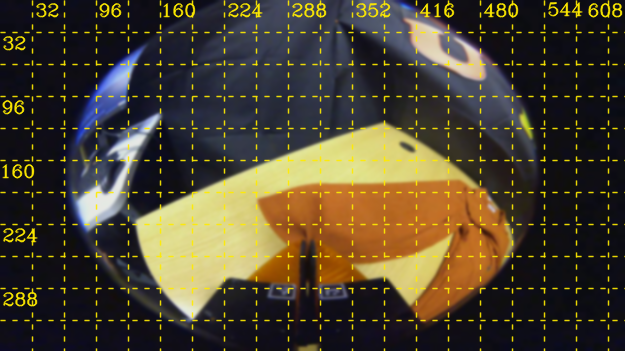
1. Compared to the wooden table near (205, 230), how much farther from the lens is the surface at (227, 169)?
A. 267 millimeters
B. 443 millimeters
B.
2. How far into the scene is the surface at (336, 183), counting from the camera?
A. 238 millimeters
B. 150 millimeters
A.
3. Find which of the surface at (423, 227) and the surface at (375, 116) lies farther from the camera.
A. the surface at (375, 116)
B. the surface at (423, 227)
A.
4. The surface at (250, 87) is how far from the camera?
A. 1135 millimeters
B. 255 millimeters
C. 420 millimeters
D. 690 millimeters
C.
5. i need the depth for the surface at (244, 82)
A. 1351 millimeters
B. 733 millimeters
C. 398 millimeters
C.
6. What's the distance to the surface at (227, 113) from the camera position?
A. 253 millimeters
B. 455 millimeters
B.
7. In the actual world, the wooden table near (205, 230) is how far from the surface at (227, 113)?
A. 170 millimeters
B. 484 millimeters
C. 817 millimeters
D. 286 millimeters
B.
